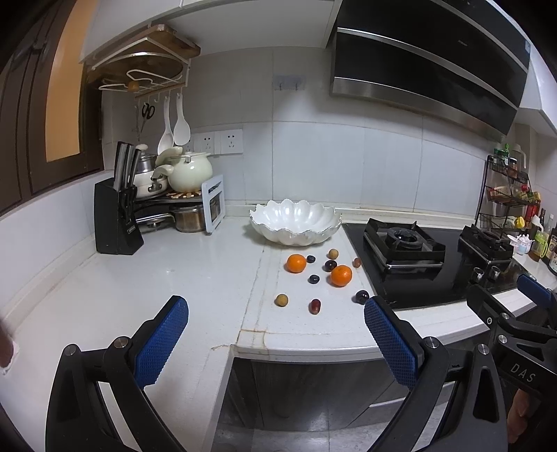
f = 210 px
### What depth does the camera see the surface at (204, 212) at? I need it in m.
0.625

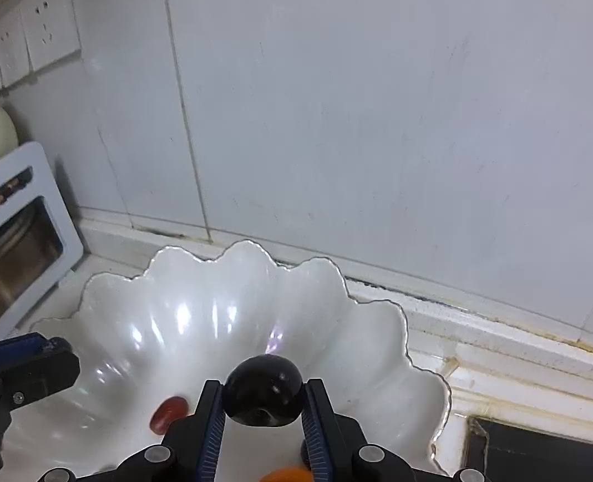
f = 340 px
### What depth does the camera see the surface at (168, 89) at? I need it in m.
0.232

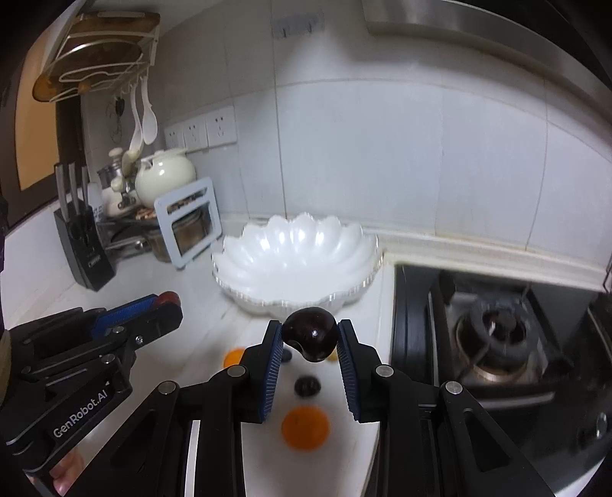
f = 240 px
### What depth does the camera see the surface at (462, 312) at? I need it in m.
0.309

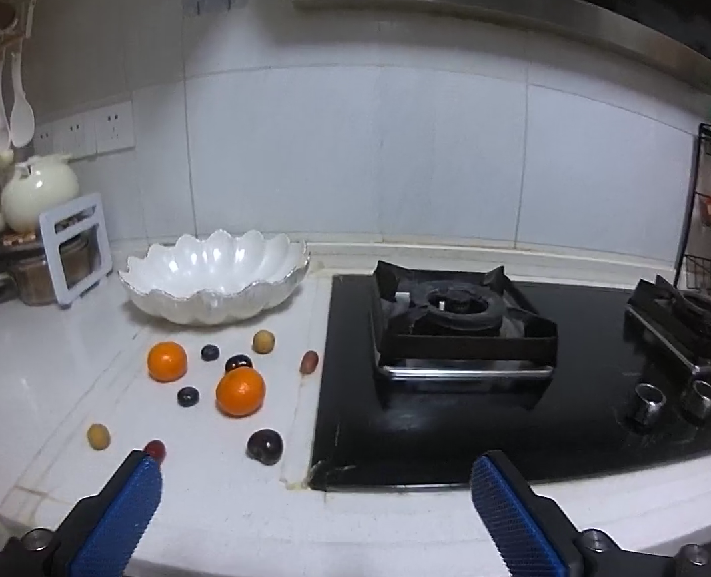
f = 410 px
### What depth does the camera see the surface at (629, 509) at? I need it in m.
0.249

